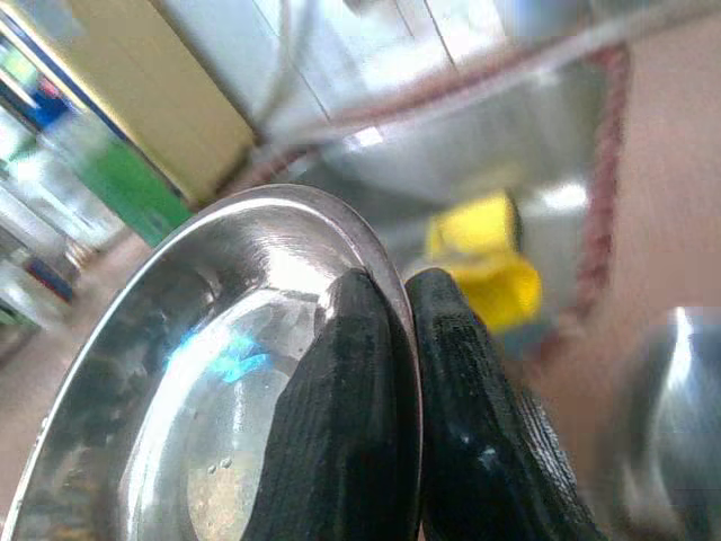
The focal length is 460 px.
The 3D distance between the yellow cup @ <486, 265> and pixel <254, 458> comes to 22.8 cm.
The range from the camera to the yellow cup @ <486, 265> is 32.6 cm.
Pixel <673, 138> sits 21.4 cm from the camera.
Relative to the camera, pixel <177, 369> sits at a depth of 18.2 cm.
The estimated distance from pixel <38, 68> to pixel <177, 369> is 48.9 cm.
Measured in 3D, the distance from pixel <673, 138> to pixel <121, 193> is 47.3 cm.
